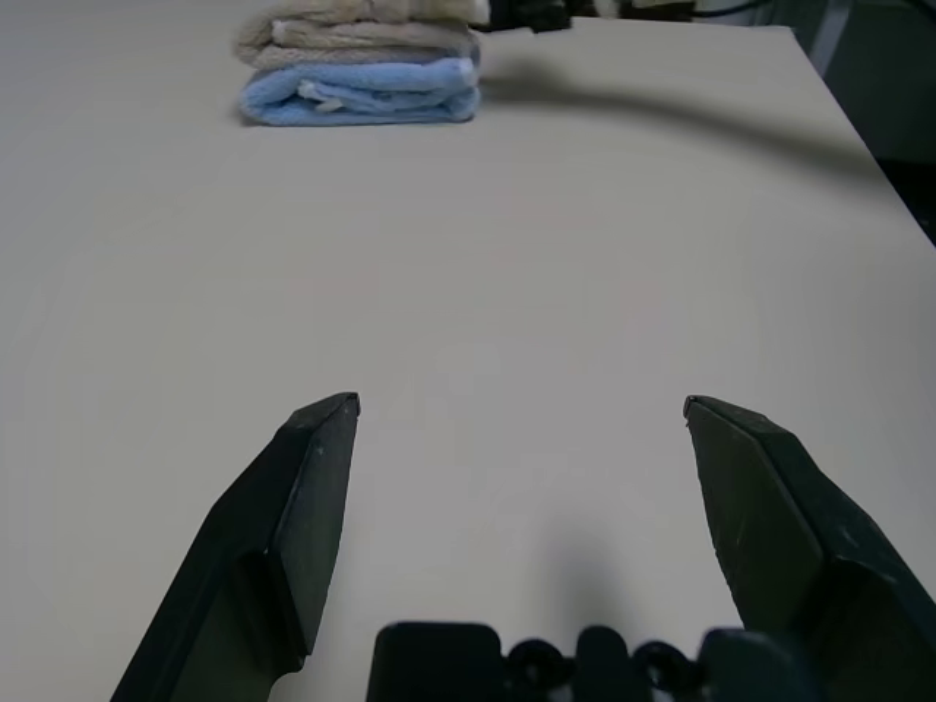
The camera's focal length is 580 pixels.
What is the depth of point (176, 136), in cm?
42.4
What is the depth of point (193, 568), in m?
0.074
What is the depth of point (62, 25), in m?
0.670
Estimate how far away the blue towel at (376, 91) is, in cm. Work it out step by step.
True size ≈ 17.4 cm
Endpoints: (241, 95), (477, 89)
Size in pixels = sqrt((477 - 241)^2 + (95 - 89)^2) = 236 px
Distance = focal length * true size / size in pixels = 580 * 17.4 / 236 = 42.8 cm
